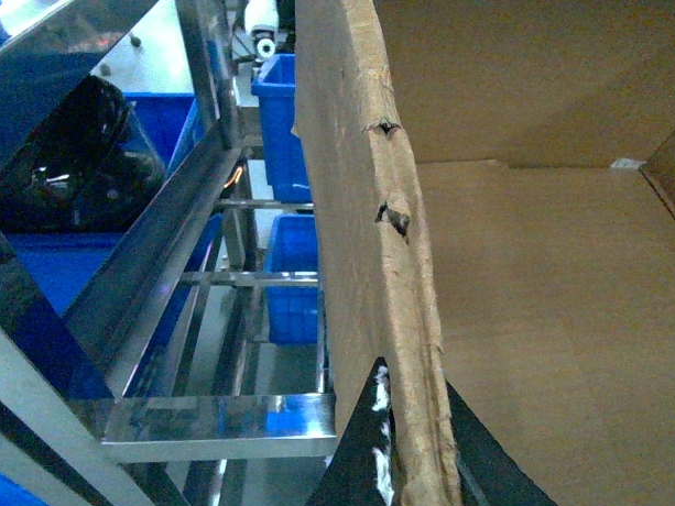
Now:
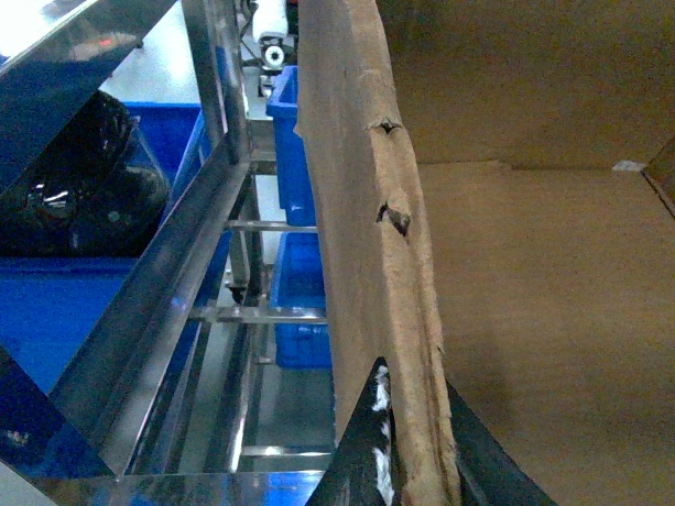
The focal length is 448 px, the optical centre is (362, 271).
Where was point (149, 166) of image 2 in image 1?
[145, 151]
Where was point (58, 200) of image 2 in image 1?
[60, 181]
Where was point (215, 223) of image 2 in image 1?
[207, 202]
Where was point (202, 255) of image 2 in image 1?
[194, 229]
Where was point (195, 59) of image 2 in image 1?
[188, 53]
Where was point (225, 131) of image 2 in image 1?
[217, 118]
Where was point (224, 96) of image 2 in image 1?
[216, 86]
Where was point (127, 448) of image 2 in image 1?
[125, 387]
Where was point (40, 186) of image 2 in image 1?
[43, 168]
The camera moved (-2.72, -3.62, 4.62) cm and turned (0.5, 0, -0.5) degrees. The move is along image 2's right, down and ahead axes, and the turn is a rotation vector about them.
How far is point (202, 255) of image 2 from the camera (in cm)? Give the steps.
Match in image 1: (194, 229)
Lens distortion: small
Corrected for the turn = (194, 229) rotated by (-0.5, 0, 0.5) degrees = (194, 231)
Disparity in y = 231 − 255 = -24 px
Pixels from centre = 231 − 271 = -40 px
Depth = (focal length × move down − pixels from centre × move ahead) ÷ disparity = (448 × (-3.62) − (-40) × 4.62) ÷ (-24) = (-1621.76 − (-184.8)) ÷ (-24) = -1436.96 ÷ (-24) = 59.9 cm
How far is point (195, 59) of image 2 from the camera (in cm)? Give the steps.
Match in image 1: (188, 53)
Lens distortion: small
Corrected for the turn = (188, 53) rotated by (-0.5, 0, 0.5) degrees = (191, 56)
Disparity in x = 191 − 195 = -4 px, too small to triangulate
Estimated depth ≈ 79.0 cm
